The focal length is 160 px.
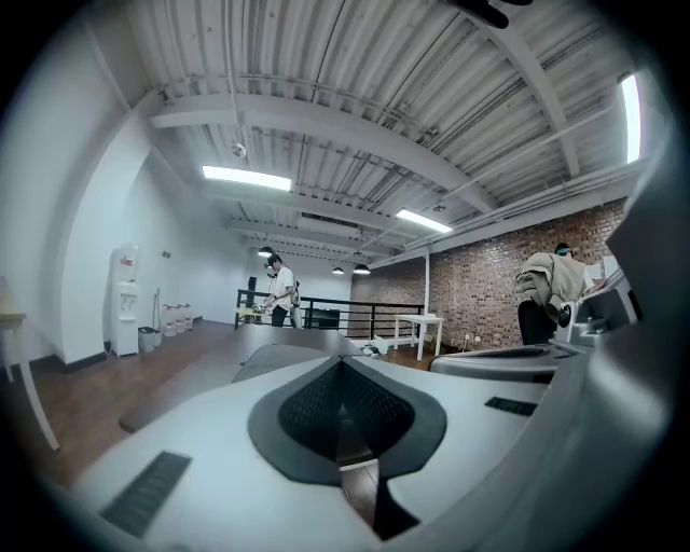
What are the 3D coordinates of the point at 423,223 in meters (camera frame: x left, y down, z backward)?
(-1.436, -0.861, -2.607)

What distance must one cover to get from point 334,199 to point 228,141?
218.7 centimetres

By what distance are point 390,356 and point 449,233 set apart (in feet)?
10.316

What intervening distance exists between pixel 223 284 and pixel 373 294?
5291 millimetres

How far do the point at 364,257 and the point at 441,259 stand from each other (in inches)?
115.69

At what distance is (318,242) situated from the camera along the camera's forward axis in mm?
5026

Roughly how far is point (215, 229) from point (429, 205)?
16.509ft

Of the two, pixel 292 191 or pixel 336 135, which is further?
pixel 292 191

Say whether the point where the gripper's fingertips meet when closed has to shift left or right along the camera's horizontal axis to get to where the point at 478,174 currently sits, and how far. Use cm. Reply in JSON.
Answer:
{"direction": "right", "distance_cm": 216.1}

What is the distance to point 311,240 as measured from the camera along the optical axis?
195.12 inches

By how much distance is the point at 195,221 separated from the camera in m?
2.556

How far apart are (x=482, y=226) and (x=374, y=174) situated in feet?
8.800

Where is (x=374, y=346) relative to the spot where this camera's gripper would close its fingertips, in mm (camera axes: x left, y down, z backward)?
(-629, 1363, -2796)

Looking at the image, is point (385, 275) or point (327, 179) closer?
point (327, 179)

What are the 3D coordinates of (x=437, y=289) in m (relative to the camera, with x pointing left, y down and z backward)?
(-2.488, 0.437, -3.840)

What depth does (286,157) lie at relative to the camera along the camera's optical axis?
2.074 metres

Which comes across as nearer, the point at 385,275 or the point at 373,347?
the point at 373,347

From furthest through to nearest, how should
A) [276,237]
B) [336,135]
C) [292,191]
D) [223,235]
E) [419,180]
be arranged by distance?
[276,237]
[223,235]
[292,191]
[419,180]
[336,135]

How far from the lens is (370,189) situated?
276.2 centimetres

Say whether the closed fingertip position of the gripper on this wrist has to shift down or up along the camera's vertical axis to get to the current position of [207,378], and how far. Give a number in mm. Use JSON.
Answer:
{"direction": "down", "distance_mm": 302}

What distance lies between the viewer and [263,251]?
162.04 inches

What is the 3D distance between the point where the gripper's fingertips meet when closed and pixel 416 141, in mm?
2492

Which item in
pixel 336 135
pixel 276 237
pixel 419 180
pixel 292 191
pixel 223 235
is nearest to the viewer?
pixel 336 135

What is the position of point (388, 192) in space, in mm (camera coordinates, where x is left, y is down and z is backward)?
(-886, -1505, -2791)

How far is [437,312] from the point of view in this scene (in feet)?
12.192

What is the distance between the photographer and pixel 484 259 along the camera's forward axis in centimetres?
278.0

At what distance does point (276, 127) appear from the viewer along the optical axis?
1.239m
